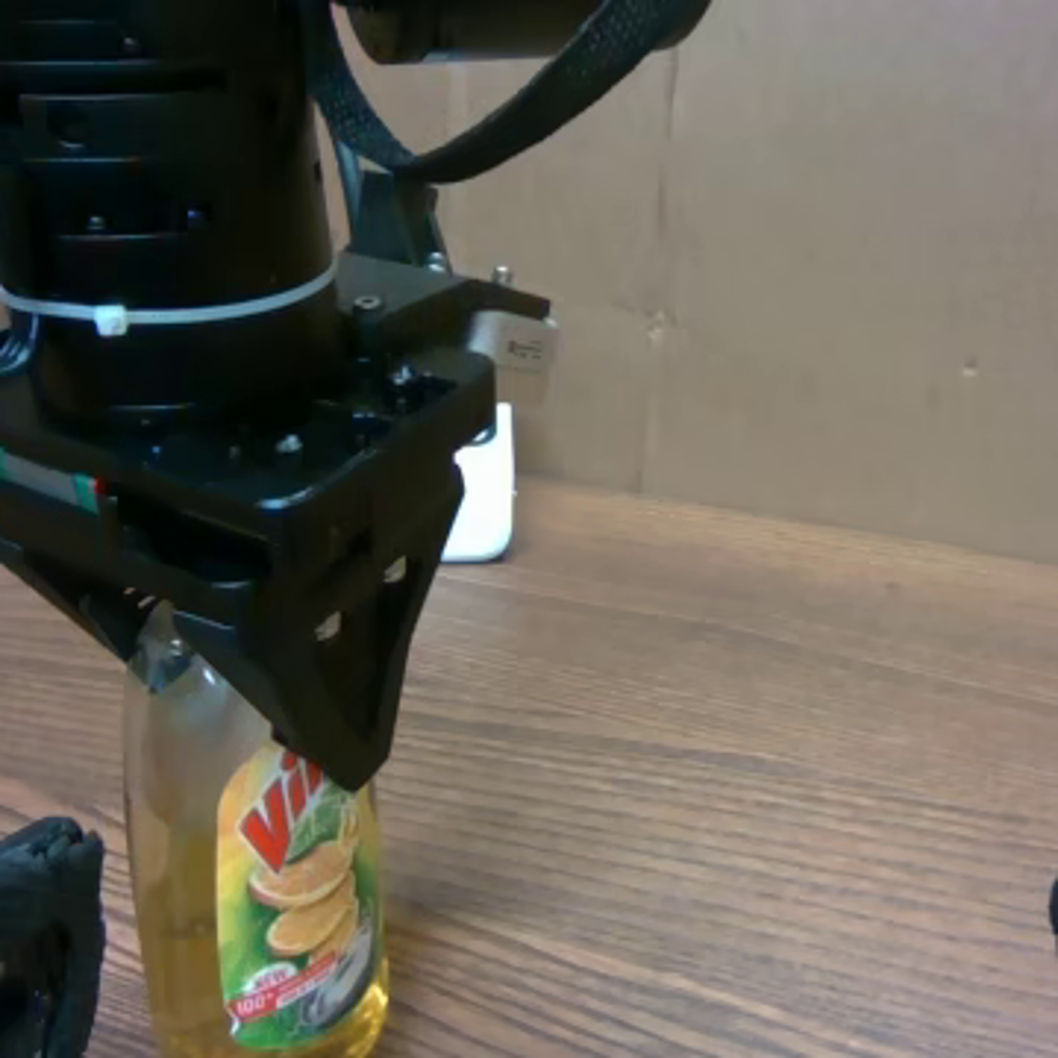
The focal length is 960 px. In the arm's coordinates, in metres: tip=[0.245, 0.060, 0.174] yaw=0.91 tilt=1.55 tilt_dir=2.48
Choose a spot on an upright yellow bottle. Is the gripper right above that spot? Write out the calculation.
Upright yellow bottle: at (260, 883)
Where the gripper would land: below the image
Gap right in the image ≈ -0.074 m
Gap up in the image ≈ 0.091 m
Image right, in the arm's axes = (cos(yaw), sin(yaw)) = (cos(0.91), sin(0.91)) = (0.614, 0.790)
Image up, in the arm's axes = (-sin(yaw), cos(yaw)) = (-0.790, 0.614)
Move = gap right * image right + gap up * image up = -0.074 * (0.614, 0.790) + 0.091 * (-0.790, 0.614) = (-0.117, -0.003) m
Goal = tip + move = (0.245, 0.060) + (-0.117, -0.003) = (0.128, 0.057) m
Distance to move = sqrt((-0.117)^2 + (-0.003)^2) = 0.117 m
Lined up (within 0.02 m)? 0.117 >= 0.02, so no
